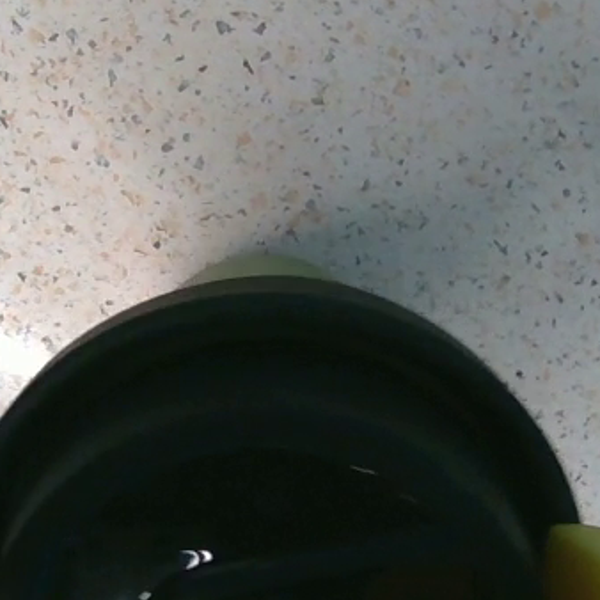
Question: To point my fingers straight at the black lid at 263,526, up or down in my image?
Answer: up

